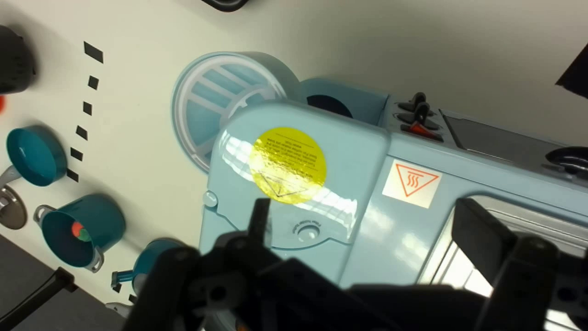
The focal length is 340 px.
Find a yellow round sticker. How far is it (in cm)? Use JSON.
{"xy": [286, 157], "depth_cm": 26.9}
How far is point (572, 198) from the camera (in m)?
0.23
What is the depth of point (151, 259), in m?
0.59
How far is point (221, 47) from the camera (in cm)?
47.2
